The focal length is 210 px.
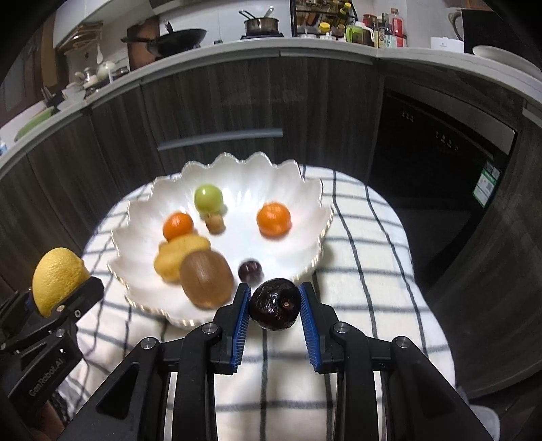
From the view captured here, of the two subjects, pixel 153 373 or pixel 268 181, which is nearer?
pixel 153 373

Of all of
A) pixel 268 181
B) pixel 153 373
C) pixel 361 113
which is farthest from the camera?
pixel 361 113

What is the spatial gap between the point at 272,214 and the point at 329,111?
679mm

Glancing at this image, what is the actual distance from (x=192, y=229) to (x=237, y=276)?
96mm

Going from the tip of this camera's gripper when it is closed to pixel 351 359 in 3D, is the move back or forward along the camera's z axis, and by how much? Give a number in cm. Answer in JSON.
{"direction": "back", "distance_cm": 7.3}

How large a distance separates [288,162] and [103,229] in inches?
15.49

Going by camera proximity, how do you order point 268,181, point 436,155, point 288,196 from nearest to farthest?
point 288,196 < point 268,181 < point 436,155

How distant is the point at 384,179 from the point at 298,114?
0.43m

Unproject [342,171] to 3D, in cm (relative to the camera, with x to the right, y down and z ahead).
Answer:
(31.8, -29.0, 90.8)

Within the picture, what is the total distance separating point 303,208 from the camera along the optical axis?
0.28m

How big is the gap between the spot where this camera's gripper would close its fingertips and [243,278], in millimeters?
101

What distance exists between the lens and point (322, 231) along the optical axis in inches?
8.37

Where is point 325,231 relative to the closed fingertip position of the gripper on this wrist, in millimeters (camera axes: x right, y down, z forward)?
(52, -39, 83)

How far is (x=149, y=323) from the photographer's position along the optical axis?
0.20m

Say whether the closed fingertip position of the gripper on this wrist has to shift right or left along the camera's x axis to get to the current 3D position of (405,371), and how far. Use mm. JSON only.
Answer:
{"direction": "right", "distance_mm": 41}

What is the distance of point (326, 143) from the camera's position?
816mm

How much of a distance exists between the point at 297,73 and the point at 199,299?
2.613ft

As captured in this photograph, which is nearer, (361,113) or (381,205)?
(381,205)

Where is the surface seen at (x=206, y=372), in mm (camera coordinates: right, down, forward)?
(-21, 42, 51)

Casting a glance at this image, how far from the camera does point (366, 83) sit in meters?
0.60

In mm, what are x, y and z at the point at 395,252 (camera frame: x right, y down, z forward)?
(172, 27, 260)

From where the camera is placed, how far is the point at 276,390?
0.15 metres

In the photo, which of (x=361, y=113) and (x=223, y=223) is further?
(x=361, y=113)

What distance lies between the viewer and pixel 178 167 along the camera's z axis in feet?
2.97

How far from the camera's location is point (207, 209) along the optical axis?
300 mm

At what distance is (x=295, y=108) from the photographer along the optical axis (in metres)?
0.71

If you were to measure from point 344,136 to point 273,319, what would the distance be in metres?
0.87
